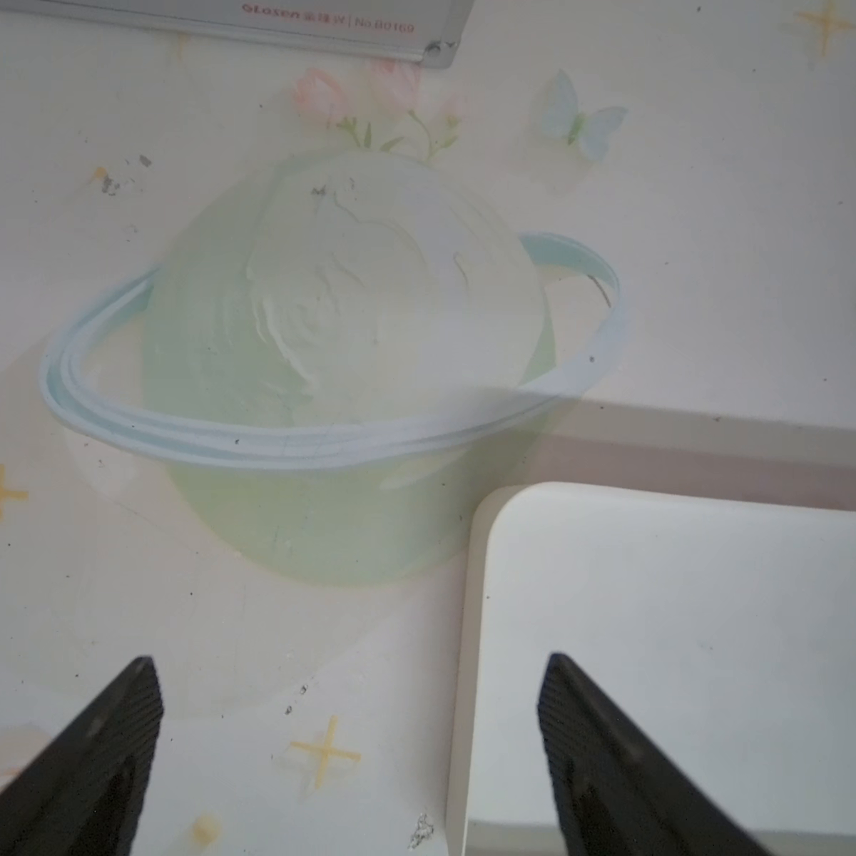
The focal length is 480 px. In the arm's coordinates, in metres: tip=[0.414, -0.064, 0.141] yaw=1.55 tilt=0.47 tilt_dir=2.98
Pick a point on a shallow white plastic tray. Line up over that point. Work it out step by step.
Shallow white plastic tray: at (824, 652)
Where the gripper would land: (337, 531)
Gap right in the image ≈ 0.243 m
Gap up in the image ≈ -0.061 m
Image right, in the arm's axes = (cos(yaw), sin(yaw)) = (cos(1.55), sin(1.55)) = (0.021, 1.000)
Image up, in the arm's axes = (-sin(yaw), cos(yaw)) = (-1.000, 0.021)
Move = gap right × image right + gap up × image up = 0.243 × (0.021, 1.000) + (-0.061) × (-1.000, 0.021) = (0.066, 0.242) m
Goal = tip + move = (0.414, -0.064) + (0.066, 0.242) = (0.480, 0.178) m
Length of the move = √(0.066² + 0.242²) = 0.251 m
Already lined up (within 0.02 m)? 0.251 ≥ 0.02, so no
